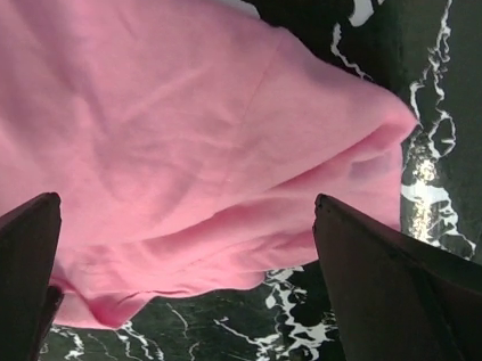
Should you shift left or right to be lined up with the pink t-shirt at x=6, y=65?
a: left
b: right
a
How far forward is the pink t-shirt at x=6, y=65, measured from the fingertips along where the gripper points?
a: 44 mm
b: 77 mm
a
